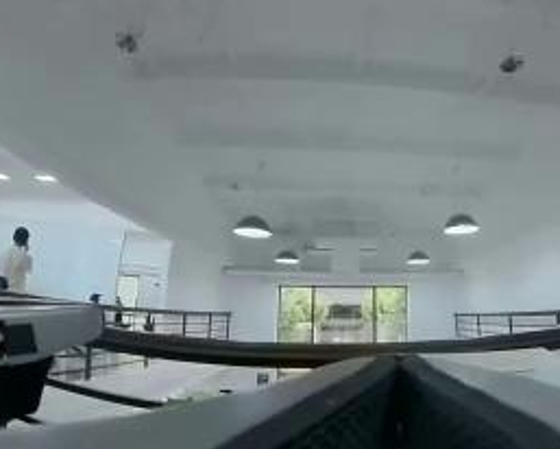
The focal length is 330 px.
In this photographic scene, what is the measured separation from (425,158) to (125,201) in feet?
16.30

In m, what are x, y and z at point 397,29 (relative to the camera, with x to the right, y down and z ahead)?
(1.010, -1.861, 2.662)

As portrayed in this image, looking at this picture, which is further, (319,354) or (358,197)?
(358,197)

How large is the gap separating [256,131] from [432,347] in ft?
14.08

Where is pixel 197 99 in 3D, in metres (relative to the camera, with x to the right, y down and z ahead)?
(-1.105, -1.550, 4.185)

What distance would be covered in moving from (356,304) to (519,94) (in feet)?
16.78

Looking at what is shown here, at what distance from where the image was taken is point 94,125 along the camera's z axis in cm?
464.9

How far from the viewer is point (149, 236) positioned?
635.7 cm

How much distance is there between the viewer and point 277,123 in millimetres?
4499

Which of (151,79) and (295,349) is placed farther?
(151,79)

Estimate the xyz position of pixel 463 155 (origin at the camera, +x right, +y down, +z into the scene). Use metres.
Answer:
(2.596, -0.995, 4.166)

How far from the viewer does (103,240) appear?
6179 mm

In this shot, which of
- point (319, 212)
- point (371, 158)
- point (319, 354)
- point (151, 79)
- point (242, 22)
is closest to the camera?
point (319, 354)

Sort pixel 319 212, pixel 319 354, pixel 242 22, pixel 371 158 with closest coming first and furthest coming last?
pixel 319 354, pixel 242 22, pixel 371 158, pixel 319 212

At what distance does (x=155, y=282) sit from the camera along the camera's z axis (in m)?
6.11

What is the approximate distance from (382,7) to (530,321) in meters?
4.98

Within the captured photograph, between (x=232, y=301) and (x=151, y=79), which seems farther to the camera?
(x=232, y=301)

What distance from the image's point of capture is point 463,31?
2.46 metres

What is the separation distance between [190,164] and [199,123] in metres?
1.24

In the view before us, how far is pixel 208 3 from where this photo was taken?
2.77m

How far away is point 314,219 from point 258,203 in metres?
1.22

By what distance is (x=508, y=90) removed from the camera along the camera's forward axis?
2.97m

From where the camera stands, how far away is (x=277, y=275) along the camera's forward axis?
721.3 cm
